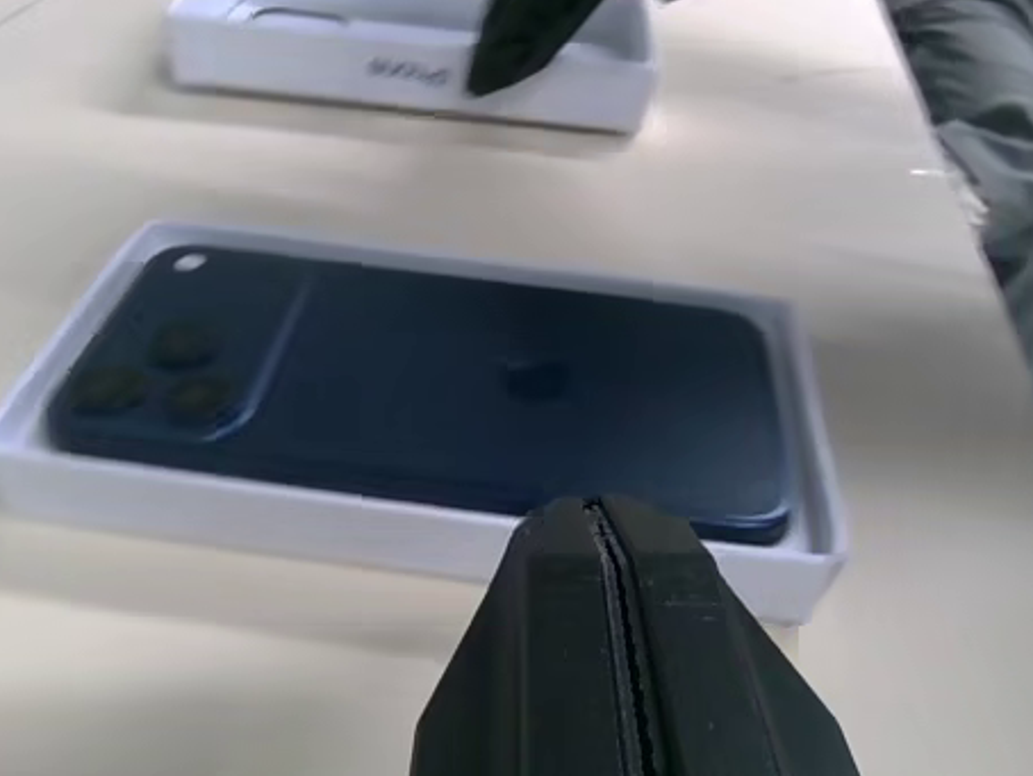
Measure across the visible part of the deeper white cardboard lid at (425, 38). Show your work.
Actual span ≈ 17.7 cm
Edge pixels: (170, 11), (656, 64)
Span in pixels = sqrt((656 - 170)^2 + (64 - 11)^2) = 489 px
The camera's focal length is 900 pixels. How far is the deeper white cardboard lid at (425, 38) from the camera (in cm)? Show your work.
Depth = focal length * actual span / span in pixels = 900 * 17.7 / 489 = 32.6 cm
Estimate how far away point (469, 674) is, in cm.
7.2
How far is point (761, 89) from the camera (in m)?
0.39
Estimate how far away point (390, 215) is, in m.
0.28
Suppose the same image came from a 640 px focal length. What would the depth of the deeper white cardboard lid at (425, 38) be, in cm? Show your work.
Depth = focal length * actual span / span in pixels = 640 * 17.7 / 489 = 23.2 cm
